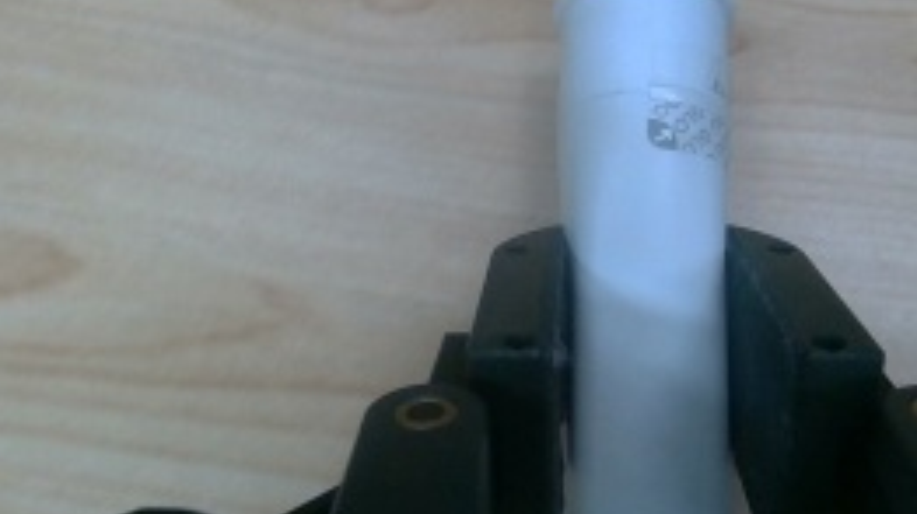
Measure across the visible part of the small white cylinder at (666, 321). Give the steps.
Physical span ≈ 1.7 cm
Edge pixels: (575, 321), (722, 321)
Span in pixels = 722 − 575 = 147 px
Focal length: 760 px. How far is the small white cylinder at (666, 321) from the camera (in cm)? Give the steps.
Depth = focal length × physical span / span in pixels = 760 × 1.7 / 147 = 8.8 cm
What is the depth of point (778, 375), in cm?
7.4
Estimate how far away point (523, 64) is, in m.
0.125
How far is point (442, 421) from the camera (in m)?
0.070
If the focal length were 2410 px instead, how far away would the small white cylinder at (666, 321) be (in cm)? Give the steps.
Depth = focal length × physical span / span in pixels = 2410 × 1.7 / 147 = 27.9 cm
